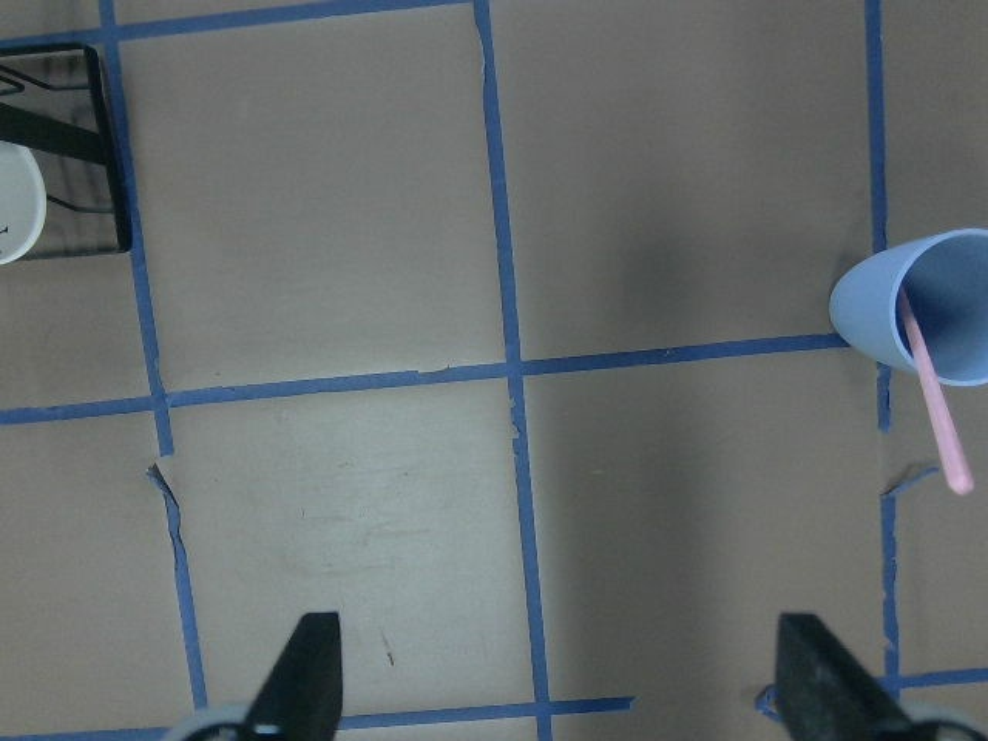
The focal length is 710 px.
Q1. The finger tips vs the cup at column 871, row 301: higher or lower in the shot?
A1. Lower

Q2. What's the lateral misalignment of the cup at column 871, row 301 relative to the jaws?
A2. 7.5 inches right

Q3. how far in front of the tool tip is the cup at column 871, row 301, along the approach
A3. 9.2 inches

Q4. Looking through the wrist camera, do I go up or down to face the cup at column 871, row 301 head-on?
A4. Up

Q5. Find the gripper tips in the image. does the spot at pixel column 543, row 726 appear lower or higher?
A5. Lower

